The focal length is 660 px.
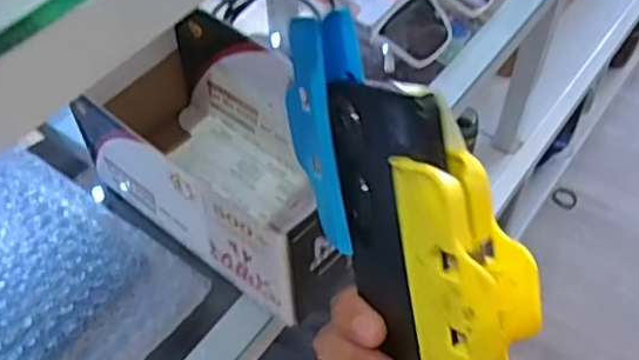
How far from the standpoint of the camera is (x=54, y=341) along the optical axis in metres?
0.376

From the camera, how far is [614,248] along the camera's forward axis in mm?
1053

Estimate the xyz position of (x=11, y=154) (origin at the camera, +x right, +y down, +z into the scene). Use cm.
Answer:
(-20.4, -1.5, 46.6)

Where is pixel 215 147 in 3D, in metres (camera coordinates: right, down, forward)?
(-0.070, -0.021, 0.468)

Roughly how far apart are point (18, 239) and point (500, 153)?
0.562 meters

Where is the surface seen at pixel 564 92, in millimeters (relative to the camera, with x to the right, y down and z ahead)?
(323, -114, 863)

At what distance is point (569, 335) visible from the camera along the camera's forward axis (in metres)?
0.966

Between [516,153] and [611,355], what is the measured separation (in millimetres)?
383

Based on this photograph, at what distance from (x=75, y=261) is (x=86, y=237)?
19mm

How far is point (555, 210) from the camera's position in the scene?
1.103 m

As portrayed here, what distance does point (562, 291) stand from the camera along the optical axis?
3.311 ft

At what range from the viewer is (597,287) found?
1013 mm

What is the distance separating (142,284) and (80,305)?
0.036 m

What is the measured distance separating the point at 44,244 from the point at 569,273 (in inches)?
33.12

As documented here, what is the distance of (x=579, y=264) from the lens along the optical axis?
3.399 feet

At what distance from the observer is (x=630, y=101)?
1.240 metres

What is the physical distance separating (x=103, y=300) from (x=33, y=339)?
0.042m

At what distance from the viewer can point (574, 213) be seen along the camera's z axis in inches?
43.31
